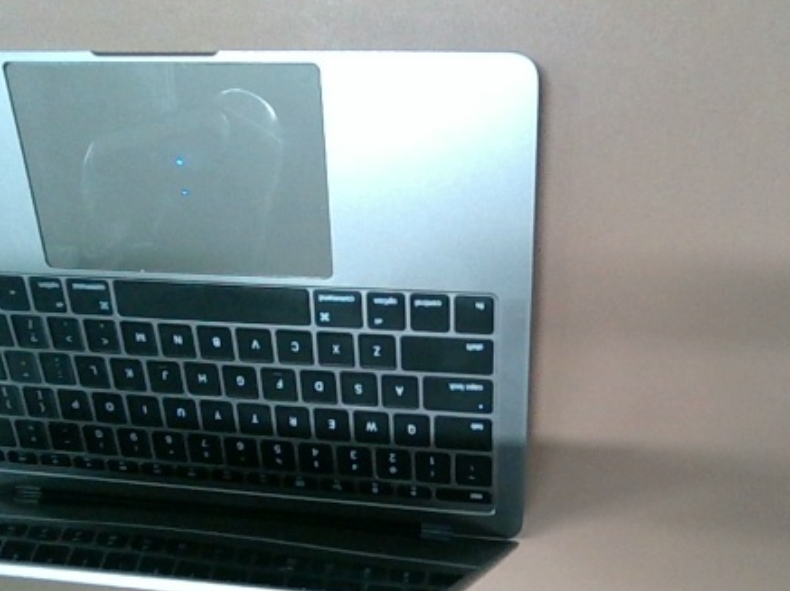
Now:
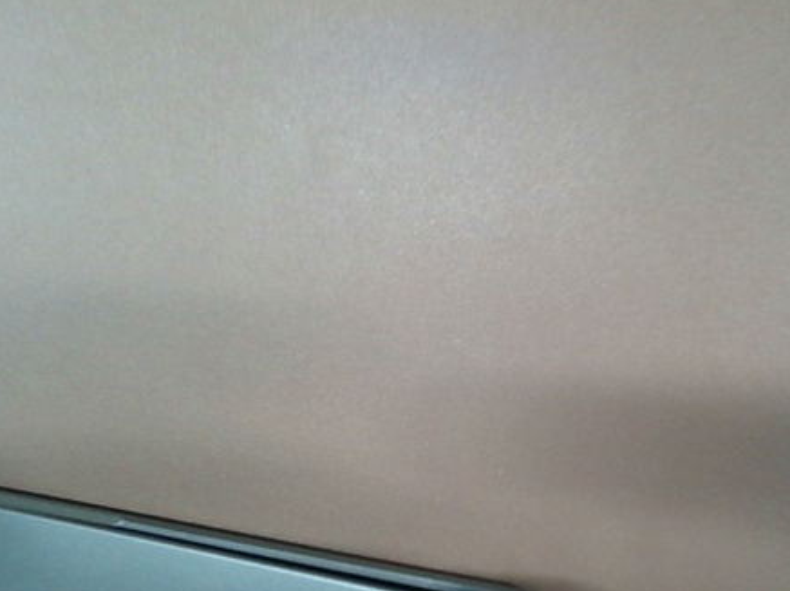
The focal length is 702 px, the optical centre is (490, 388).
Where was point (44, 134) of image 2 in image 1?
out of view
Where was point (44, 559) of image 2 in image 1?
[163, 101]
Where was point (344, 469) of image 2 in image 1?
out of view
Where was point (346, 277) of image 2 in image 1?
out of view
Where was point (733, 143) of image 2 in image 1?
out of view
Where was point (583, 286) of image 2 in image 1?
out of view
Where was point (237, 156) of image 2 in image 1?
out of view
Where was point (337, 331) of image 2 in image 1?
out of view
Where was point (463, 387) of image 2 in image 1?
out of view
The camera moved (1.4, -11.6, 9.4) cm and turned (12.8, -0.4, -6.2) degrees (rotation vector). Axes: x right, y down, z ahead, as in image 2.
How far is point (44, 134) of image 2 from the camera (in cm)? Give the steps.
In image 1: out of view, so can't triangulate
Depth by eye ≈ 19.9 cm
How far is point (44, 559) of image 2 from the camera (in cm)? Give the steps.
In image 1: (163, 101)
Lens distortion: small
Without the rotation = (163, 101) rotated by (-12.8, 0.4, 6.2) degrees = (213, 241)
Shift in y = 241 - 559 = -318 px
Pixels from centre = 241 - 388 = -147 px
Depth = (focal length * move down - pixels from centre * move ahead) / shift = (702 * (-11.6) - (-147) * 9.4) / (-318) = (-8143.2 - (-1381.8)) / (-318) = -6761.4 / (-318) = 21.3 cm
